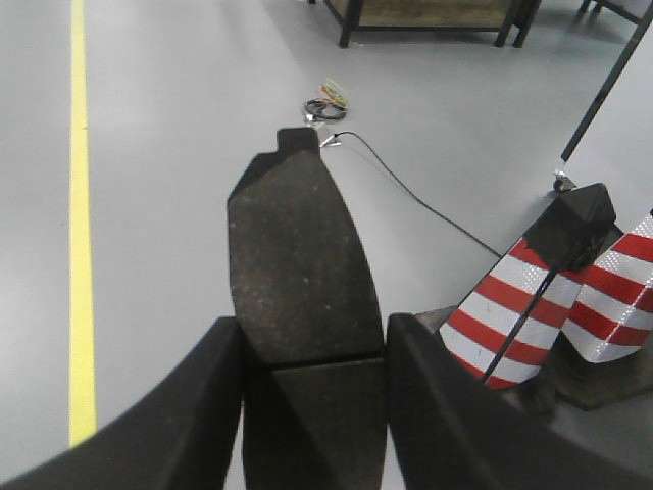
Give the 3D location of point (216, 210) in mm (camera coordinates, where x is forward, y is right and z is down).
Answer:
(1734, -339, -44)

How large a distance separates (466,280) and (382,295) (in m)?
0.320

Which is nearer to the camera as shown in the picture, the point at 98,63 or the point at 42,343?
the point at 42,343

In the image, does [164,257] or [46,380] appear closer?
[46,380]

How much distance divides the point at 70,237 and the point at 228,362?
162.1 centimetres

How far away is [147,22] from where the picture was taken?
8.836 feet

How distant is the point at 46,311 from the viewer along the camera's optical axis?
1.356m

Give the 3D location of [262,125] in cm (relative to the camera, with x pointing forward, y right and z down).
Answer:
(216.4, -22.5, -42.5)

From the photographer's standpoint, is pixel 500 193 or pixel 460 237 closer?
pixel 460 237

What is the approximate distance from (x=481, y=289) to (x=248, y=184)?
119.6cm

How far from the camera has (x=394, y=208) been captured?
1.907m

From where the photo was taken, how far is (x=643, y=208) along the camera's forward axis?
5.791ft

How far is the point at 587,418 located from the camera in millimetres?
1385

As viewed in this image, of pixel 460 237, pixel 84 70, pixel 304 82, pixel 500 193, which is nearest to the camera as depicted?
pixel 460 237

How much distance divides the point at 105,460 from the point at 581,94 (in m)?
3.323

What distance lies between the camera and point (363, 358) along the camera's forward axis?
12.6 cm

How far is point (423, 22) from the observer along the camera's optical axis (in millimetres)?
2930

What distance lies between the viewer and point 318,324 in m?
0.125

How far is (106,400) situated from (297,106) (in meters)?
1.525

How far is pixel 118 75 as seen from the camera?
2276mm

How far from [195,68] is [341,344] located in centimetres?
249.8

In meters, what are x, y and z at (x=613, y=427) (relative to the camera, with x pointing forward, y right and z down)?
(1.376, 0.811, 0.553)

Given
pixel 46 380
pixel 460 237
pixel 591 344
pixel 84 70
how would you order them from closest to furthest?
pixel 46 380
pixel 591 344
pixel 460 237
pixel 84 70
